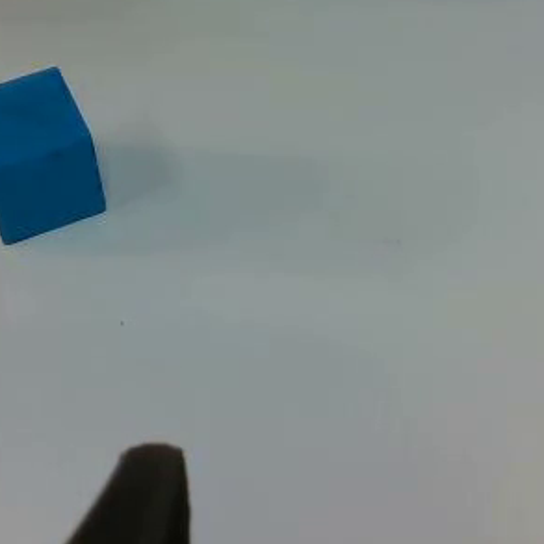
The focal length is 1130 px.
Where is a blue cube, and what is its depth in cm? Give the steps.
Location: (26, 132)
Opposite edges: (10, 83), (58, 227)
Span in the image = √((58 - 10)² + (227 - 83)²) = 152 px
Physical span ≈ 6.7 cm
Distance = focal length × physical span / span in the image = 1130 × 6.7 / 152 = 49.8 cm
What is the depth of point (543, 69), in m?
0.564
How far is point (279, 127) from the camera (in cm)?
54.6
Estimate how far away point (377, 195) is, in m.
0.514
